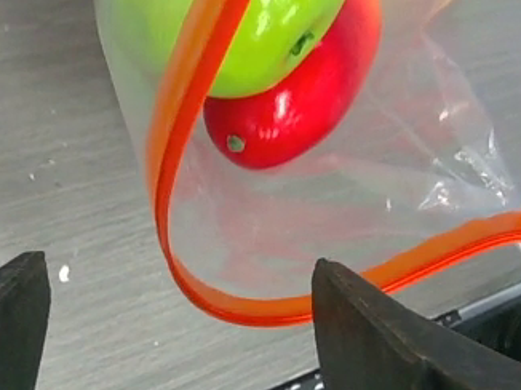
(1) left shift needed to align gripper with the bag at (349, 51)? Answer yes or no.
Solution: no
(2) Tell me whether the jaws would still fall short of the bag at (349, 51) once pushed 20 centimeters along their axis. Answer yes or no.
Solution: no
